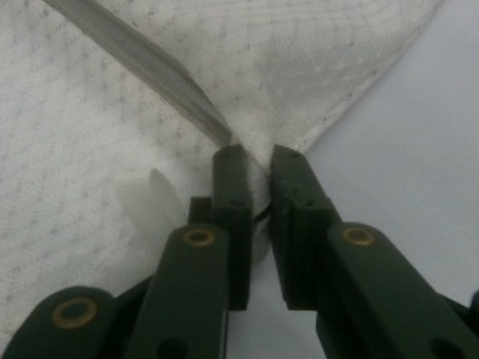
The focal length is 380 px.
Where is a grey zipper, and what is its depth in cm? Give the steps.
Pixel: (157, 68)
Edge pixels: (100, 44), (119, 21)
Span in the image = sqrt((119 - 100)**2 + (44 - 21)**2) = 30 px
Physical span ~ 1.0 cm
Depth = focal length * physical span / span in the image = 380 * 1.0 / 30 = 12.7 cm
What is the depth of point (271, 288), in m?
0.131
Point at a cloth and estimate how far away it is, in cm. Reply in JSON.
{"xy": [7, 118], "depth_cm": 11.5}
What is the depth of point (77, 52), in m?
0.125
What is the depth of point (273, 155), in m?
0.100
